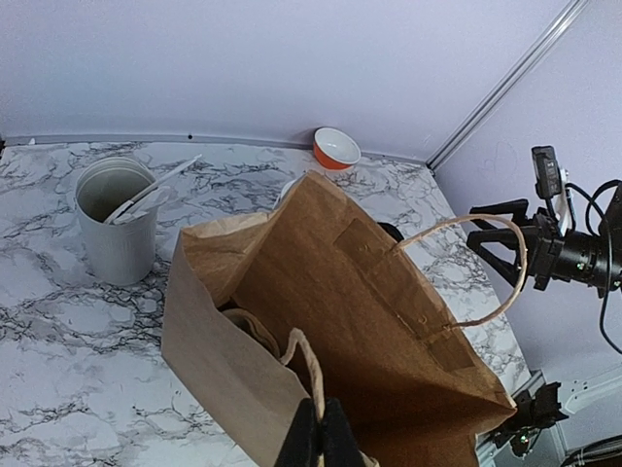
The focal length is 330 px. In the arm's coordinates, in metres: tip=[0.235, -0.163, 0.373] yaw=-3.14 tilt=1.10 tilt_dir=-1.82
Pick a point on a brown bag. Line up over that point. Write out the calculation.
Brown bag: at (312, 265)
Going straight down, the gripper lands at: (199, 428)
Gap right in the image ≈ 0.051 m
Gap up in the image ≈ 0.132 m
Image right, in the arm's axes = (cos(yaw), sin(yaw)) = (cos(-3.14), sin(-3.14)) = (-1.000, -0.002)
Image up, in the arm's axes = (-sin(yaw), cos(yaw)) = (0.002, -1.000)
Move = gap right × image right + gap up × image up = 0.051 × (-1.000, -0.002) + 0.132 × (0.002, -1.000) = (-0.051, -0.132) m
Target = tip + move = (0.235, -0.163) + (-0.051, -0.132) = (0.184, -0.295) m
Distance to move = √((-0.051)² + (-0.132)²) = 0.142 m
Lined up already (within 0.02 m)? 0.142 ≥ 0.02, so no
